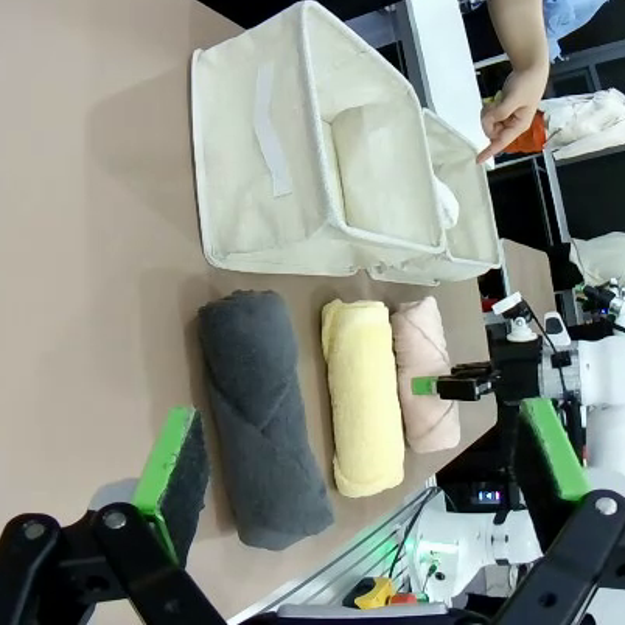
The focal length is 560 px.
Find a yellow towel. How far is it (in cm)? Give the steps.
Location: (356, 333)
Edge pixels: (354, 303), (372, 494)
Span in pixels = √((372 − 354)² + (494 − 303)²) = 192 px
Actual span ≈ 20.6 cm
Depth = focal length × actual span / span in pixels = 560 × 20.6 / 192 = 60.1 cm
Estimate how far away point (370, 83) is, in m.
0.643
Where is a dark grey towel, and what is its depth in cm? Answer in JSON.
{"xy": [277, 488], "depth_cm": 40.9}
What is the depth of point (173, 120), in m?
0.475
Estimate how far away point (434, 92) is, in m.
1.290
